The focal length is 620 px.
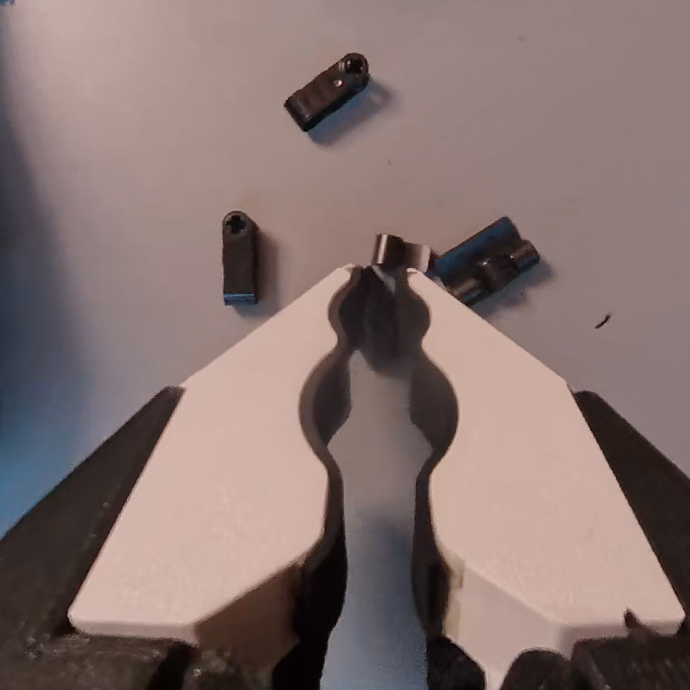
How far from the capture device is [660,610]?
0.210ft

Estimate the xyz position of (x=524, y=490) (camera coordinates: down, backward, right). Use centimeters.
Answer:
(1.8, -7.8, 2.3)

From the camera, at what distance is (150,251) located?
164 millimetres

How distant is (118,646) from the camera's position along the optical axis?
0.212ft

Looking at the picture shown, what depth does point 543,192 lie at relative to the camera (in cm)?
16.3

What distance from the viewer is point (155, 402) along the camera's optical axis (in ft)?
0.31

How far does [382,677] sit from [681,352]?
118 mm

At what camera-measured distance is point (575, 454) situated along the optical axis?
83 millimetres

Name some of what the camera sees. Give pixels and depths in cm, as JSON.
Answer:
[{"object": "black ridged block", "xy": [484, 269], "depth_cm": 15.7}]

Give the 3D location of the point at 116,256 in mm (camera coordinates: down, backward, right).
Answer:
(-23, -164, -58)

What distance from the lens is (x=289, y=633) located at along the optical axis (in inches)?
2.85

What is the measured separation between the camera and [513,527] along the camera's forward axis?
0.07 meters
